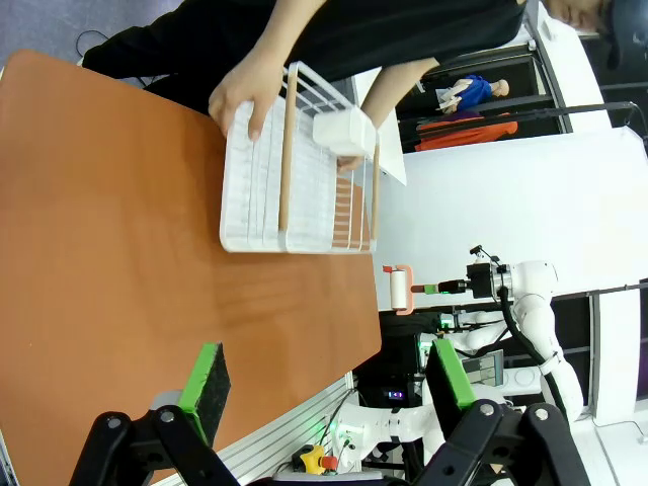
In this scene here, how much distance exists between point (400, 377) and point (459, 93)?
8.037 ft

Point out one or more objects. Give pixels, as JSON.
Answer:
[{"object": "rack", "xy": [299, 177]}]

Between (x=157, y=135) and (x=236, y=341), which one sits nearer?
(x=157, y=135)

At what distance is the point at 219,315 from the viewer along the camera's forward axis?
584 mm

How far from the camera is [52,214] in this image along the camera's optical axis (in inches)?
13.60

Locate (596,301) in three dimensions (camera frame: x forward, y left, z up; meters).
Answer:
(3.010, -2.804, -0.542)

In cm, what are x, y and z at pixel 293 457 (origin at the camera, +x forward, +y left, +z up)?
(84.7, 7.9, -54.2)

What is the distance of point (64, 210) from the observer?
1.185ft

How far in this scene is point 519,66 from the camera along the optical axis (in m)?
3.25

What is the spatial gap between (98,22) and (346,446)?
6.253 ft

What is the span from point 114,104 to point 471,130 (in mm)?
2931

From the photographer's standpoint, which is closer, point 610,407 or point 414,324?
point 414,324

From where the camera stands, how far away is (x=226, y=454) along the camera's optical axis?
0.64m

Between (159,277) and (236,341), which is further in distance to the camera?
(236,341)

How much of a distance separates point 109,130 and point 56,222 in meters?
0.16

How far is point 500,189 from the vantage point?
177.0cm

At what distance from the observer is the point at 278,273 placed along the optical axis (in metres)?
0.76

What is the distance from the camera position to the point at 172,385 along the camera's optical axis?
47.1cm
